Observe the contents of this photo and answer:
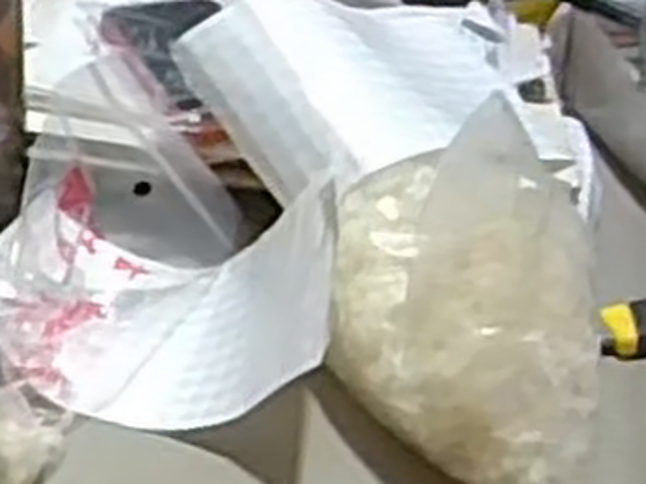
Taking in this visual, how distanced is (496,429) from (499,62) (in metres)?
0.35

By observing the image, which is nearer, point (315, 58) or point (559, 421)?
point (559, 421)

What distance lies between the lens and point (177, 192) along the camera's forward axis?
0.70m

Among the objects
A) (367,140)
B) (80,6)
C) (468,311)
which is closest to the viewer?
(468,311)

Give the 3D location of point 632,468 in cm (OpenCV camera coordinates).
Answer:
(13.4, 9.8, 63.6)

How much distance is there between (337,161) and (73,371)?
0.519 feet

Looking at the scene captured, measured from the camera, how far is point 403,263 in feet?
2.06

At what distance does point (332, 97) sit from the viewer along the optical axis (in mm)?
709

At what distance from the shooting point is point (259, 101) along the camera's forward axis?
0.71 metres

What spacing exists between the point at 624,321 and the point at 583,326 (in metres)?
0.08

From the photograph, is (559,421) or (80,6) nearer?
(559,421)

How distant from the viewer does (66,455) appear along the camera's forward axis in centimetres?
61.6

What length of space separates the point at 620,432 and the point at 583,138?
235 millimetres

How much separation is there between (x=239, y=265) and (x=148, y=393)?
9.6 cm

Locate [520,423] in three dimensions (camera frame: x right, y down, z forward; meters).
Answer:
(0.080, 0.074, 0.594)

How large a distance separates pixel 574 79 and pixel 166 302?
33.1 centimetres

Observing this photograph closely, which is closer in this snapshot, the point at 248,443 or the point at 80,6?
the point at 248,443

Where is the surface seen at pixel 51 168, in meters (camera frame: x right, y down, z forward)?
(-0.123, -0.033, 0.648)

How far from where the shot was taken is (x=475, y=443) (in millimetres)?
593

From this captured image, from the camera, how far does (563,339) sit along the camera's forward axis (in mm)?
622

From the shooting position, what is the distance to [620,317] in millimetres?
709

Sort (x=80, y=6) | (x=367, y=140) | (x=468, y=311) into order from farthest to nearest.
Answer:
(x=80, y=6)
(x=367, y=140)
(x=468, y=311)

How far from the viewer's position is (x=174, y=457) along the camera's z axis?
2.046ft
